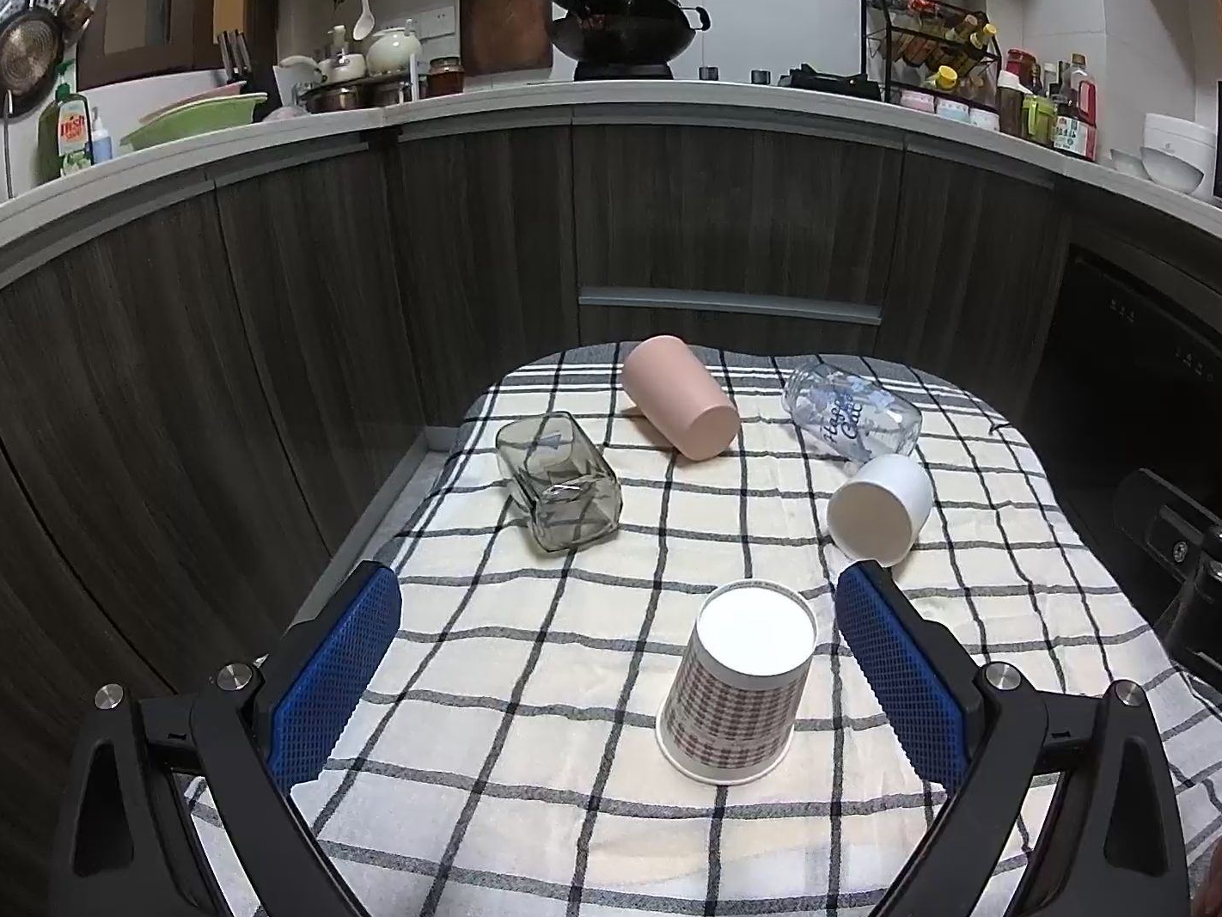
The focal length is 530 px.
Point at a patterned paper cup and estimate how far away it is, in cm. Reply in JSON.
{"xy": [726, 722], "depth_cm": 19.2}
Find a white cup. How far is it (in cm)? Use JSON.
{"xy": [879, 513], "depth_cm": 32.0}
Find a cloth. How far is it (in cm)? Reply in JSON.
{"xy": [497, 796], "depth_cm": 20.5}
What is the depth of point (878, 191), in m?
0.806
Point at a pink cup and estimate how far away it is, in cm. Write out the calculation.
Pixel: (669, 385)
Edges: (637, 346), (722, 449)
Apparent size = √((722 − 637)² + (449 − 346)²) = 134 px
True size ≈ 12.1 cm
Depth = focal length × true size / apparent size = 530 × 12.1 / 134 = 47.9 cm
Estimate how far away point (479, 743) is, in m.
0.230
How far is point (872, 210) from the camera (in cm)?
82.7
